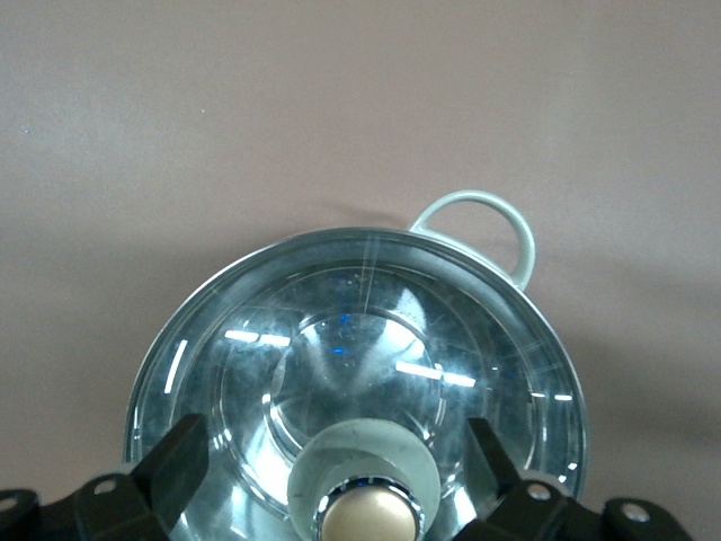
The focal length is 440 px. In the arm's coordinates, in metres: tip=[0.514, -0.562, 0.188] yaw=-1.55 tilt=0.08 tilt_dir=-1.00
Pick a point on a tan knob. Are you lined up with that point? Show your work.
Tan knob: at (368, 513)
Going straight down, the gripper lands at: (336, 340)
Gap right in the image ~ 0.011 m
Gap up in the image ~ -0.029 m
Image right, in the arm's axes = (cos(yaw), sin(yaw)) = (cos(-1.55), sin(-1.55)) = (0.021, -1.000)
Image up, in the arm's axes = (-sin(yaw), cos(yaw)) = (1.000, 0.021)
Move = gap right * image right + gap up * image up = 0.011 * (0.021, -1.000) + (-0.029) * (1.000, 0.021) = (-0.029, -0.012) m
New position = tip + move = (0.514, -0.562) + (-0.029, -0.012) = (0.485, -0.574) m
Distance to move = sqrt((-0.029)**2 + (-0.012)**2) = 0.031 m
Lined up (within 0.02 m)? 0.031 >= 0.02, so no
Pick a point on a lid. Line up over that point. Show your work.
Lid: at (331, 327)
Going straight down, the gripper lands at: (336, 340)
Gap right in the image ~ -0.003 m
Gap up in the image ~ 0.023 m
Image right, in the arm's axes = (cos(yaw), sin(yaw)) = (cos(-1.55), sin(-1.55)) = (0.021, -1.000)
Image up, in the arm's axes = (-sin(yaw), cos(yaw)) = (1.000, 0.021)
Move = gap right * image right + gap up * image up = -0.003 * (0.021, -1.000) + 0.023 * (1.000, 0.021) = (0.023, 0.003) m
New position = tip + move = (0.514, -0.562) + (0.023, 0.003) = (0.537, -0.559) m
Distance to move = sqrt(0.023**2 + 0.003**2) = 0.023 m
Lined up to begin with (within 0.02 m)? 0.023 >= 0.02, so no
